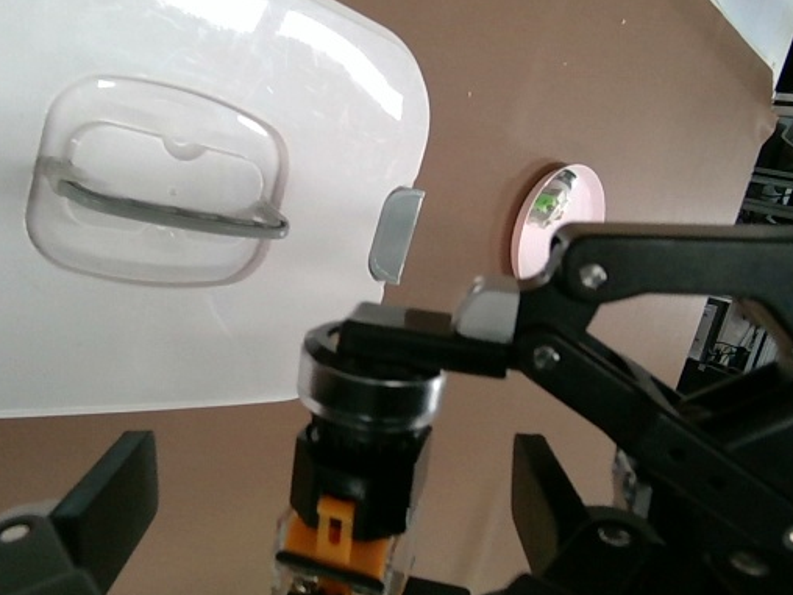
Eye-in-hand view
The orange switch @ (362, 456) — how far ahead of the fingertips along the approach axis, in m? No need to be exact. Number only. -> 0.01
